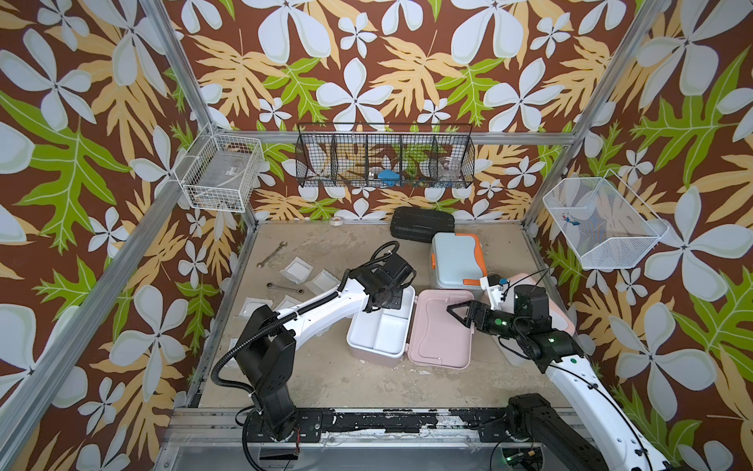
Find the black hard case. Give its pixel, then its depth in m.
(421, 223), 1.121 m
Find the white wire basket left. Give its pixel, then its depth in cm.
(219, 176), 86.6 cm
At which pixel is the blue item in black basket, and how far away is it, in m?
(390, 178), 0.964 m
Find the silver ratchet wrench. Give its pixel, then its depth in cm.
(270, 285), 103.1 cm
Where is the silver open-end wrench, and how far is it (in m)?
(282, 244), 1.156 m
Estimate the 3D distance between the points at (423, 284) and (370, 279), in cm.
46.6
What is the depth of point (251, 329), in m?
0.473
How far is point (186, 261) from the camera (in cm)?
83.9
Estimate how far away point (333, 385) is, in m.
0.829
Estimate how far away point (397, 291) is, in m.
0.770
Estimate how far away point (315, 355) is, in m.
0.878
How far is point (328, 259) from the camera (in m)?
1.121
